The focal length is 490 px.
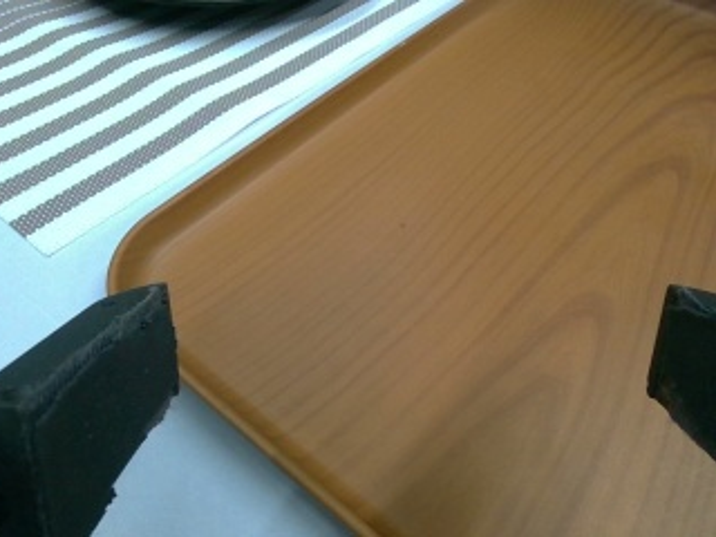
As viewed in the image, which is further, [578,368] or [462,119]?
[462,119]

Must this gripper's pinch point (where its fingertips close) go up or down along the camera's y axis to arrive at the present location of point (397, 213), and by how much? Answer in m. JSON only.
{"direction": "up", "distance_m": 0.029}

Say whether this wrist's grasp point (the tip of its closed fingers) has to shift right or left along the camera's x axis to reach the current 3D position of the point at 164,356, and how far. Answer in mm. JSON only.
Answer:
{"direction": "left", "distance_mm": 45}

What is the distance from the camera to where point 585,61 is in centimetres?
26.7

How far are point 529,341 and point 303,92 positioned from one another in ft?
0.542

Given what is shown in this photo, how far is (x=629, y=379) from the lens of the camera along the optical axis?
0.507 ft

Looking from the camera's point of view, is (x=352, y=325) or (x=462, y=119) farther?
(x=462, y=119)

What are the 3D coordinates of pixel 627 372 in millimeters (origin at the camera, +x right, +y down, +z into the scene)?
(88, 34, 156)

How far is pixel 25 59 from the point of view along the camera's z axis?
0.835 feet

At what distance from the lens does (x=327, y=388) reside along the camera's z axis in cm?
15.0

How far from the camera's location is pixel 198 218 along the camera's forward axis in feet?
0.615

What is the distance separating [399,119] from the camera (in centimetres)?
23.0

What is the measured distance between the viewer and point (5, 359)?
0.517 feet

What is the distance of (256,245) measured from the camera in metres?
0.183

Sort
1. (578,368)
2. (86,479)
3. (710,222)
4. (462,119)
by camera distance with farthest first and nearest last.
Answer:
(462,119) → (710,222) → (578,368) → (86,479)

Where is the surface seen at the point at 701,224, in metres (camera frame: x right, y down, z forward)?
(0.142, -0.018, 0.197)

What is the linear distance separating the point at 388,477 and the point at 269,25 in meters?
0.257

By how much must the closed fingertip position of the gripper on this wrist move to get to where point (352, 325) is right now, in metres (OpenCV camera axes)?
(-0.014, 0.012, 0.050)

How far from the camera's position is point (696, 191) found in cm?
20.8

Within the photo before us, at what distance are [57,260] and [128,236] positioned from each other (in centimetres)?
3.4

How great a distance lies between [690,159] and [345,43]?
0.187 meters

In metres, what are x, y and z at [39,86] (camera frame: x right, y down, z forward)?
(-0.157, -0.090, 0.242)

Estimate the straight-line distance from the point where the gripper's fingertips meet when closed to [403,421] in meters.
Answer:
0.050

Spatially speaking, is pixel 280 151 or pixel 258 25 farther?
pixel 258 25

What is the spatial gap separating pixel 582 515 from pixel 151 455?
0.122 meters

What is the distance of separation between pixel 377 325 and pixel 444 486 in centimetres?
5.4

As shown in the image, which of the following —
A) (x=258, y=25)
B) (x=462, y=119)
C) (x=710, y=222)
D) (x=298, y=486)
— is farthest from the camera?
(x=258, y=25)
